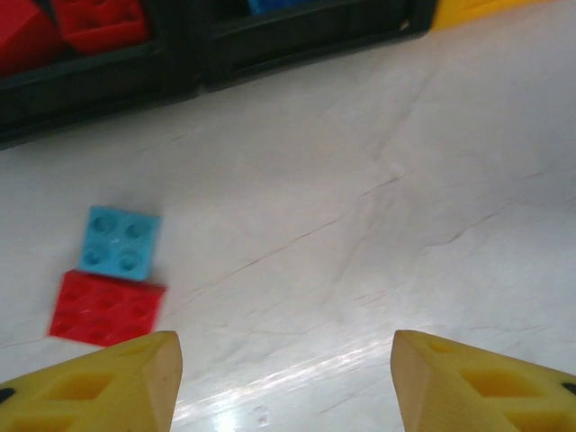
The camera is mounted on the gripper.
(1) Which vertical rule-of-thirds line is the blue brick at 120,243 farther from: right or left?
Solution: Right
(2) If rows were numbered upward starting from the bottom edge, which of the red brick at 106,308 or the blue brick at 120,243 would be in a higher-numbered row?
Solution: The blue brick
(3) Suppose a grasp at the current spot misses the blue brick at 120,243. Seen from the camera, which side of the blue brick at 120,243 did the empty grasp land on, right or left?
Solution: Right
